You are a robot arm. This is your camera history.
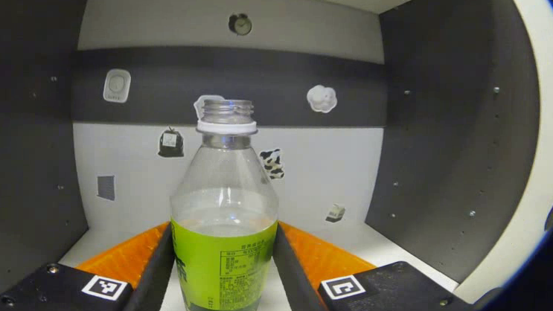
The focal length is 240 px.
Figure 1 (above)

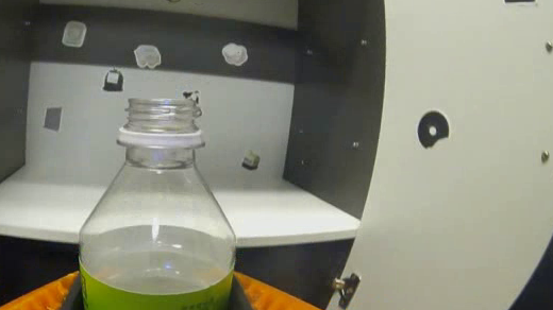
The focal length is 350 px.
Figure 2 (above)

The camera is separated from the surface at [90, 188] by 41.6 cm.
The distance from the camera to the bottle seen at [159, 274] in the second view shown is 10.3 cm.
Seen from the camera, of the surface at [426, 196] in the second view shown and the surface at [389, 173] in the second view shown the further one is the surface at [389, 173] in the second view shown.
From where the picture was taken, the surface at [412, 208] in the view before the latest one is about 30.4 cm away.
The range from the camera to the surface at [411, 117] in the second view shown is 35.7 cm.
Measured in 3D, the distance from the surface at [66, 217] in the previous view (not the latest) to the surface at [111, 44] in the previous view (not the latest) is 27.8 cm.
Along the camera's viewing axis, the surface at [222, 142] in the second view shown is 59.9 cm out.
